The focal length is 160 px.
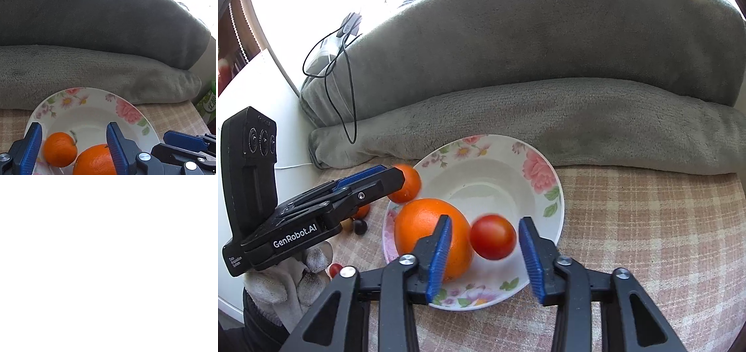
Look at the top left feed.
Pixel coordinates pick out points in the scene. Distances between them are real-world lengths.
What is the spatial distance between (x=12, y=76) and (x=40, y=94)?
4.3 cm

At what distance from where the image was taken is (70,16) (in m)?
0.18

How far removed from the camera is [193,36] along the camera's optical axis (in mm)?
321

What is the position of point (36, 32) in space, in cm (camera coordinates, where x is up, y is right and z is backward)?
(6.8, -8.6, -17.7)

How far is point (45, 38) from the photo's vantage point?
0.619 feet

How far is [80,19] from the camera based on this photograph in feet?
0.63

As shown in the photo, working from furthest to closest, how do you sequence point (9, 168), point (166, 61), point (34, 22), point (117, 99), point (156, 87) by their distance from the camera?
point (166, 61), point (156, 87), point (117, 99), point (34, 22), point (9, 168)

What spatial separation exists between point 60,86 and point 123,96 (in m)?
0.12

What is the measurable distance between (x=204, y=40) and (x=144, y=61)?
0.676 ft

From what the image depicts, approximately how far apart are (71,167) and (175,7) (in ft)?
0.95

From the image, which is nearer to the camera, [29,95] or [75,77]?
[29,95]

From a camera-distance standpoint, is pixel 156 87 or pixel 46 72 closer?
pixel 46 72

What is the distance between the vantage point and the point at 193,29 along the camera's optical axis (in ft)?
0.99

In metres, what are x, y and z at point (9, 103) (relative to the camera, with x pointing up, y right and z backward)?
(-0.021, -0.116, -0.168)

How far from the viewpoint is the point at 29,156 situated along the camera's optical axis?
0.08 meters

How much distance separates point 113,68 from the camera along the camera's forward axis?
9.56 inches

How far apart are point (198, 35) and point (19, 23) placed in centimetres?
36.2

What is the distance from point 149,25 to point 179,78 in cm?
17.3

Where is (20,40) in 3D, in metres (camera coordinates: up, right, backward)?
(0.059, -0.107, -0.173)

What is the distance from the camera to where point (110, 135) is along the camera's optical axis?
0.11 metres

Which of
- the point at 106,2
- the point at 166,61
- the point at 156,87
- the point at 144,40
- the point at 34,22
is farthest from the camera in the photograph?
the point at 166,61

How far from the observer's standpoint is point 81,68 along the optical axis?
8.46 inches

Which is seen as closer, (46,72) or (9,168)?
(9,168)
